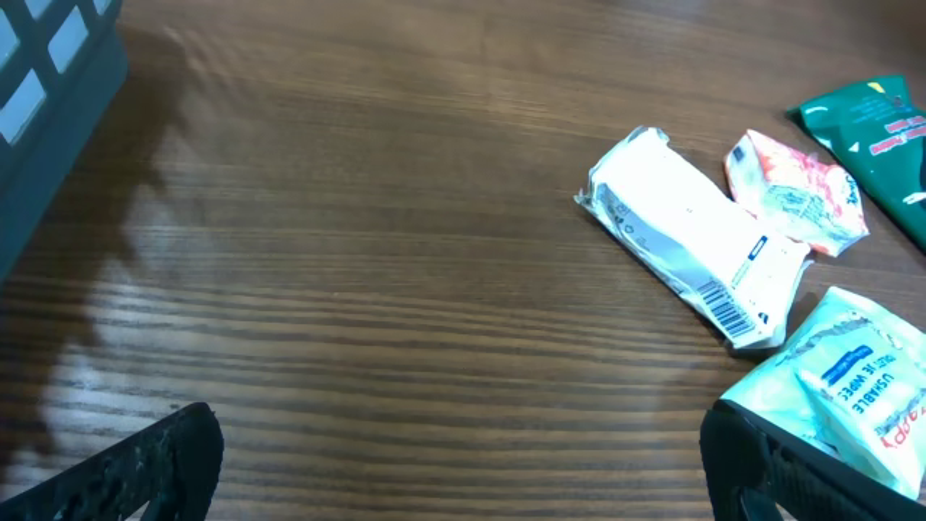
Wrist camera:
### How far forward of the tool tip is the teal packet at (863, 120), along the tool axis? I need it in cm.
~27.8 cm

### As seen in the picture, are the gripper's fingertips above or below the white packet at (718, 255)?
below

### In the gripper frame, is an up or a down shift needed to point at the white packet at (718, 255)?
down

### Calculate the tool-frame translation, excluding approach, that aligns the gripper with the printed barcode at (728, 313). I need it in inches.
5.2 in to the right, then 2.1 in down

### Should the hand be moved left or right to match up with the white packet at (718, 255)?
right

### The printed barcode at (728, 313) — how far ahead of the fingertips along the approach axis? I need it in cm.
~12.6 cm

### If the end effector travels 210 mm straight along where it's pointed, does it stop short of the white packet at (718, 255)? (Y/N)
N

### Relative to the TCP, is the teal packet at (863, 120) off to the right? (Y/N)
Y

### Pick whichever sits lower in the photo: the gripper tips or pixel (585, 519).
pixel (585, 519)

